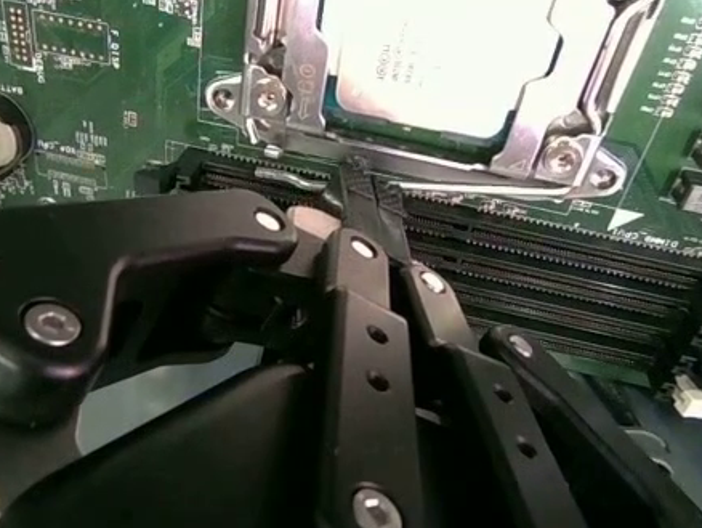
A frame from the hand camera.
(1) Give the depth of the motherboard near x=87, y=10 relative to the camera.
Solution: About 148 millimeters
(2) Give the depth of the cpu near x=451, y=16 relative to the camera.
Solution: About 131 millimeters
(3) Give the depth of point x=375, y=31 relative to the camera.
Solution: About 134 millimeters
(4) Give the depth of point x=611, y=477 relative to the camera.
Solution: About 97 millimeters
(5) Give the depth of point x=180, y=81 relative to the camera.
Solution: About 155 millimeters
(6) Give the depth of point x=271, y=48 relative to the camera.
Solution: About 141 millimeters
